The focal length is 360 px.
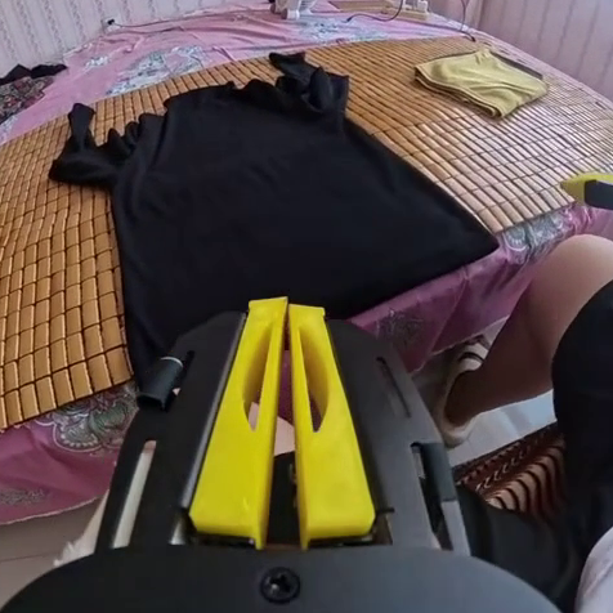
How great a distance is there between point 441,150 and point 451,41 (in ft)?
3.438

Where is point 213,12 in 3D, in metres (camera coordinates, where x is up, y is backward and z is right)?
(1.749, -1.689, -0.541)

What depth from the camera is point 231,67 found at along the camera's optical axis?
1082 mm

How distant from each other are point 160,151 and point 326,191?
40.8cm

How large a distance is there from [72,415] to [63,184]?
57.1cm

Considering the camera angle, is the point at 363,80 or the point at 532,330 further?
the point at 363,80

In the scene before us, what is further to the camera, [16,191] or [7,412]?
[16,191]

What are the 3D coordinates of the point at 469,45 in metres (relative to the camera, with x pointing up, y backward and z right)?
(1.148, -1.271, 0.734)

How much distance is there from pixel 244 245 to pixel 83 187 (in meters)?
0.454

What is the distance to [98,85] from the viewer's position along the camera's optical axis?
110.8 cm

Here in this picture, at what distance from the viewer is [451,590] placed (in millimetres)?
46

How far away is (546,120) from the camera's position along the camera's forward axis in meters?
0.863

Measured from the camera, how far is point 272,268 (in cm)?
54.0

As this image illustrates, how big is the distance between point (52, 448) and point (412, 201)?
2.387ft

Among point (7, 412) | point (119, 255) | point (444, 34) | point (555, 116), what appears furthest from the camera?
point (444, 34)

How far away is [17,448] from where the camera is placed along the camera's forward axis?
0.417m

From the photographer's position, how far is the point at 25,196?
700 mm

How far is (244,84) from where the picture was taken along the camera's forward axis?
97.7 centimetres

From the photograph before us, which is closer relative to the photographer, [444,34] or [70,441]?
[70,441]

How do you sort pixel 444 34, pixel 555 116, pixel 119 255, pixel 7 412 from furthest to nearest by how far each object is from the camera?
pixel 444 34 > pixel 555 116 > pixel 119 255 > pixel 7 412

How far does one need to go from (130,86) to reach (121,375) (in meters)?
1.127

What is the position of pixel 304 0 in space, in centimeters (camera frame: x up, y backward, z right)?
(150.4, -141.1, 0.4)

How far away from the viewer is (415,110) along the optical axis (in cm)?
85.5
